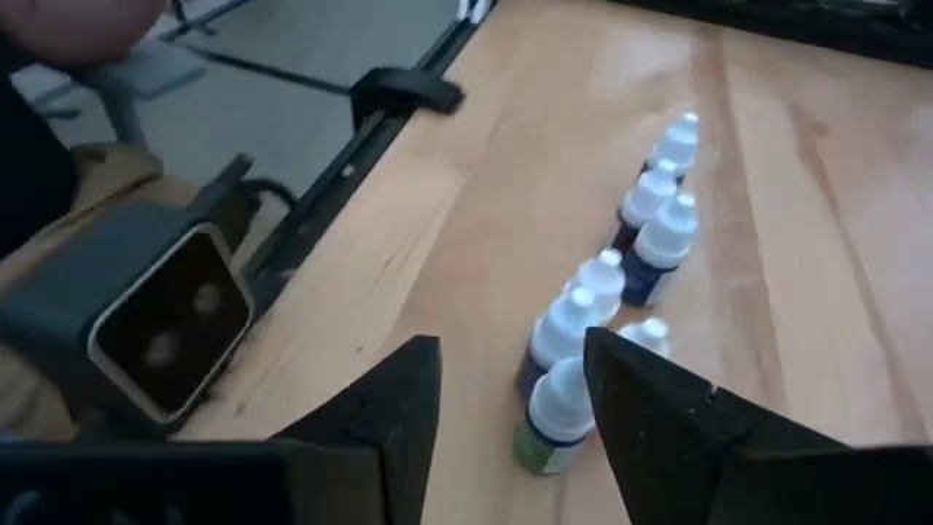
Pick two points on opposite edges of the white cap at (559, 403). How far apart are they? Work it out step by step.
Actual span ≈ 1.8 cm
Edge pixels: (552, 367), (566, 440)
Apparent span = √((566 − 552)² + (440 − 367)²) = 74 px
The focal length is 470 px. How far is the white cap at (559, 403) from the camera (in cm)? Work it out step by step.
Depth = focal length × actual span ÷ apparent span = 470 × 1.8 ÷ 74 = 11.4 cm
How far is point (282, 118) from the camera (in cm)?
159.6
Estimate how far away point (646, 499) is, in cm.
7.6
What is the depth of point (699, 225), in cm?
22.2
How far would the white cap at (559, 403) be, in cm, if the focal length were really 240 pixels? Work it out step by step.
Depth = focal length × actual span ÷ apparent span = 240 × 1.8 ÷ 74 = 5.8 cm
